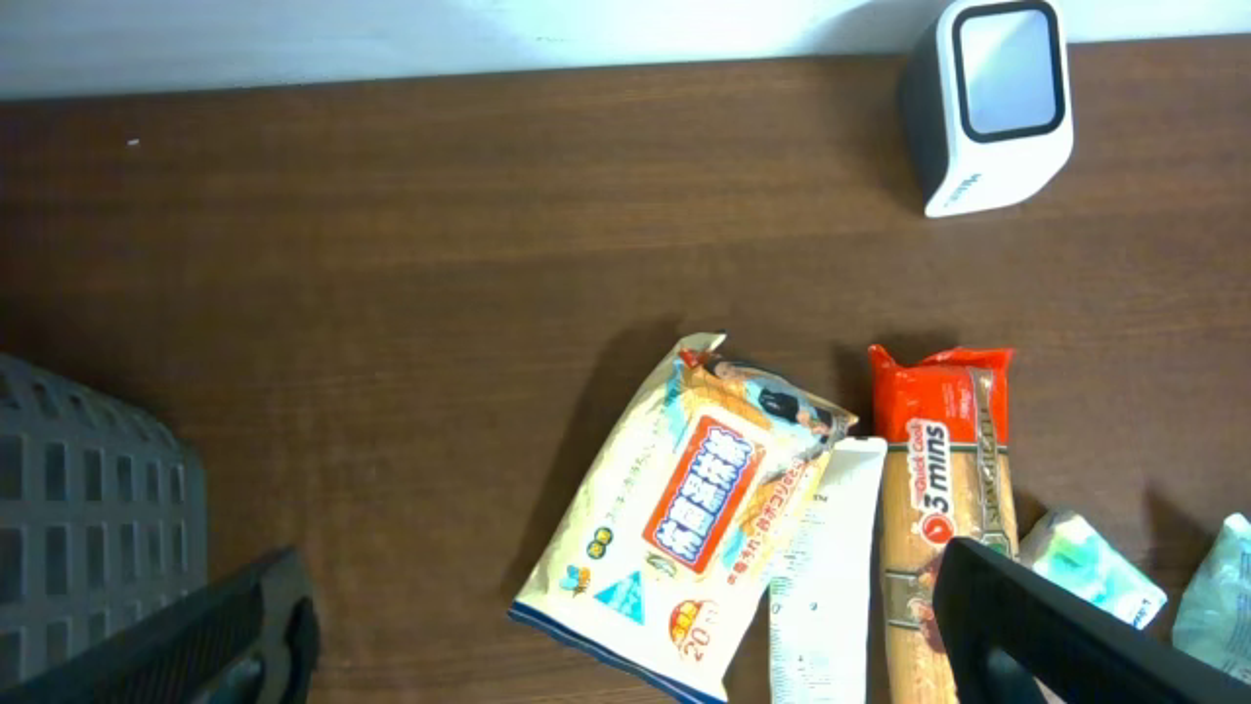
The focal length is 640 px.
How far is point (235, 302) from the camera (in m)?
0.428
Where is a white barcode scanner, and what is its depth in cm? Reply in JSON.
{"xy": [984, 85], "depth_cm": 40.8}
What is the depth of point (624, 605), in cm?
36.9
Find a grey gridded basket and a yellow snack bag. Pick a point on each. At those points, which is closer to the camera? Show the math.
Grey gridded basket: pixel (102, 478), depth ≈ 29.9 cm
Yellow snack bag: pixel (649, 577), depth ≈ 37.0 cm
Comparison: 29.9 < 37.0
Closer: grey gridded basket
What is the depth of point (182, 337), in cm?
42.0
